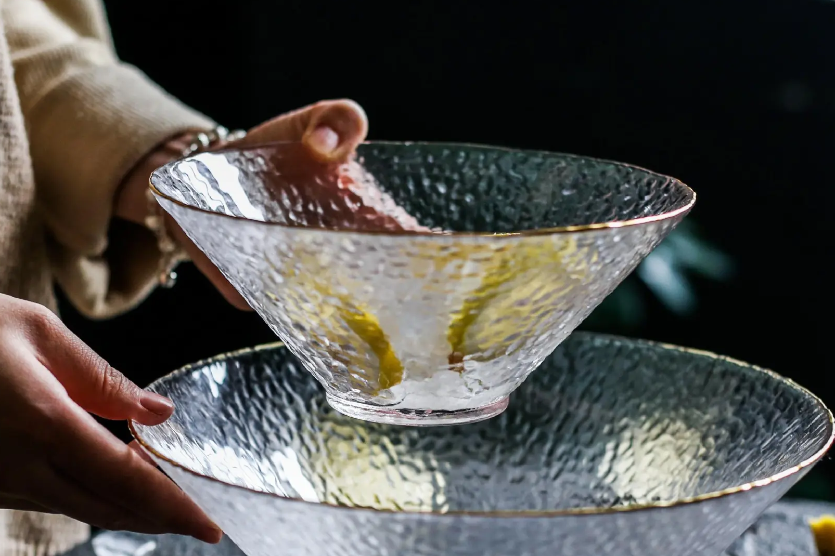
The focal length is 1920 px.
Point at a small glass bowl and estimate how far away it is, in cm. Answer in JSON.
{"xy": [419, 262], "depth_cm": 56.5}
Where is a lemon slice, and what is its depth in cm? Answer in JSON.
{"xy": [343, 329], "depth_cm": 59.8}
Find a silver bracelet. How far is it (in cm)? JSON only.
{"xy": [158, 213], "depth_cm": 79.4}
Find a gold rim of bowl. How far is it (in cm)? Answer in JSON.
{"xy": [531, 513], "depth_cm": 54.8}
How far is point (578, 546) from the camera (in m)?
0.559
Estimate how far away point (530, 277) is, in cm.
57.8
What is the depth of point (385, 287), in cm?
57.6
